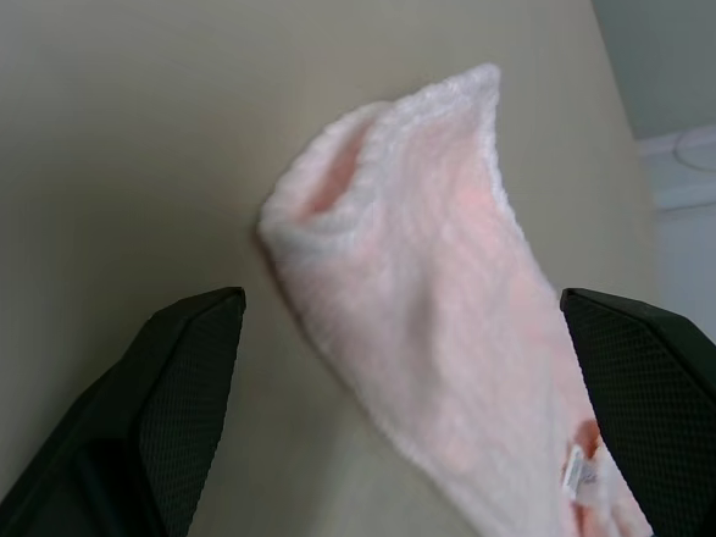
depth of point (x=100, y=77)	0.088 meters
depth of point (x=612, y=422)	0.085 meters
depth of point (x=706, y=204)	0.830 meters
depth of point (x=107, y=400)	0.061 meters
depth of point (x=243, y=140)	0.108 meters
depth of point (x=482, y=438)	0.174 meters
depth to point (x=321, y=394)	0.119 meters
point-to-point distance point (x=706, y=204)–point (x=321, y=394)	0.951 meters
